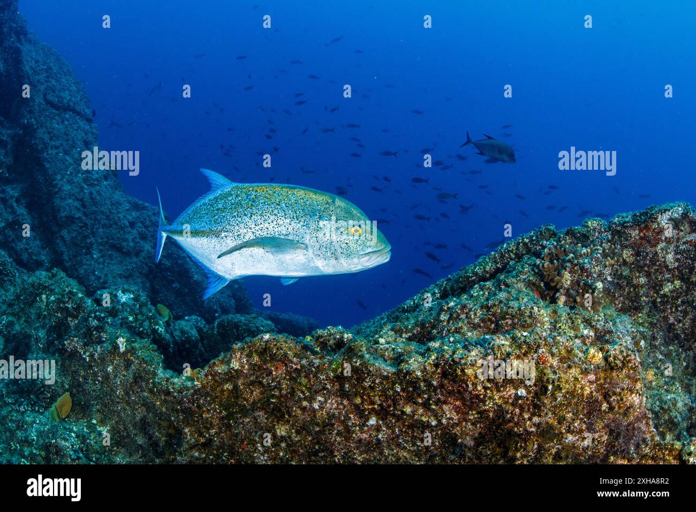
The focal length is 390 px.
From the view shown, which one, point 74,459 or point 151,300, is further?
point 151,300

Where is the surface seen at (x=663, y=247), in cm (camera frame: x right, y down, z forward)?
(245, -7, 301)

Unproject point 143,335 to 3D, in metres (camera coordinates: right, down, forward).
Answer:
(-2.33, 0.91, 4.41)

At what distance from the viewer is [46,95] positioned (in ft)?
34.9

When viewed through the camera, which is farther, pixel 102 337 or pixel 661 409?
pixel 102 337

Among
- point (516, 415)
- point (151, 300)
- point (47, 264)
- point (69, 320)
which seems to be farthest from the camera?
point (151, 300)

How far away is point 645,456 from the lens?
207 cm

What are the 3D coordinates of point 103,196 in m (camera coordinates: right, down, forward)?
(-6.29, -1.52, 9.95)

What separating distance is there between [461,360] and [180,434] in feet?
6.17

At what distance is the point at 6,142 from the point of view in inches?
365

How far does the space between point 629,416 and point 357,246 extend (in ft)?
6.18

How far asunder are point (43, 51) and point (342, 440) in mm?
15678

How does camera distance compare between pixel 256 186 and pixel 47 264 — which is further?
pixel 47 264

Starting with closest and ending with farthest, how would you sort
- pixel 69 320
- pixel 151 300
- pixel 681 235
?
1. pixel 681 235
2. pixel 69 320
3. pixel 151 300

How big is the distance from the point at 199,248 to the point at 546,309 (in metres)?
2.56

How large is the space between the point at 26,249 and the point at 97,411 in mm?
7102

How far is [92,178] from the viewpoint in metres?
10.0

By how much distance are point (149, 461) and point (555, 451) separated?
2644 mm

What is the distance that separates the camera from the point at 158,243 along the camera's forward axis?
135 inches

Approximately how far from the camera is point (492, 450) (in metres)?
2.00

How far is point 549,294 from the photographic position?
3027 mm

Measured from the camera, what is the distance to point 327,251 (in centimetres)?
292

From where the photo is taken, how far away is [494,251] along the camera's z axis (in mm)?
3891
